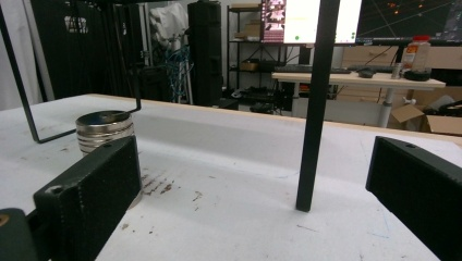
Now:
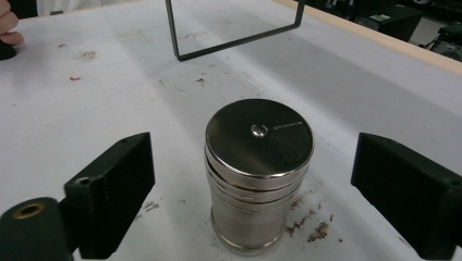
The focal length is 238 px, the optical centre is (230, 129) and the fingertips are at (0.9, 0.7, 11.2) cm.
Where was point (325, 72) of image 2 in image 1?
[162, 126]
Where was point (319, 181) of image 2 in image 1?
[164, 170]
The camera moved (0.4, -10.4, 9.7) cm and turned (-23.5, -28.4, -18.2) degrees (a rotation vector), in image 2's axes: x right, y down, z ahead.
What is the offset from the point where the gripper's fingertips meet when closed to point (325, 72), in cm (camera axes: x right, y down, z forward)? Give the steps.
Match in image 1: (162, 126)
Lens distortion: small
Corrected for the turn = (162, 126) rotated by (23.5, 28.4, 18.2) degrees = (304, 18)
Parallax in y = 18 − 72 = -54 px
Pixels from centre = 18 − 129 = -111 px
Depth = (focal length × move down − pixels from centre × move ahead) / parallax = (238 × (-10.4) − (-111) × 9.7) / (-54) = (-2475.2 − (-1076.7)) / (-54) = -1398.5 / (-54) = 25.9 cm
Right of the camera = (x − centre x) × depth / focal length = (325 − 230) × 25.9 / 238 = 10.3 cm
Down from the camera = (y − centre y) × depth / focal length = (72 − 129) × 25.9 / 238 = -6.2 cm
From the fingertips = (right, down, depth) − fingertips = (10.3, -6.2, 25.9) − (0.9, 0.7, 11.2) = (9.4, -6.9, 14.7) cm
Would the fingertips close on that exact spot? no
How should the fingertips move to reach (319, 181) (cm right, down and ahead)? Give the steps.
Match in image 1: (164, 170)
Lens distortion: small
Corrected for the turn = (164, 170) rotated by (23.5, 28.4, 18.2) degrees = (291, 67)
Parallax in y = 67 − 181 = -114 px
Pixels from centre = 67 − 129 = -62 px
Depth = (focal length × move down − pixels from centre × move ahead) / parallax = (238 × (-10.4) − (-62) × 9.7) / (-114) = (-2475.2 − (-601.4)) / (-114) = -1873.8 / (-114) = 16.4 cm
Right of the camera = (x − centre x) × depth / focal length = (319 − 230) × 16.4 / 238 = 6.1 cm
Down from the camera = (y − centre y) × depth / focal length = (181 − 129) × 16.4 / 238 = 3.6 cm
From the fingertips = (right, down, depth) − fingertips = (6.1, 3.6, 16.4) − (0.9, 0.7, 11.2) = (5.2, 2.9, 5.2) cm
Would the fingertips close on that exact spot? no
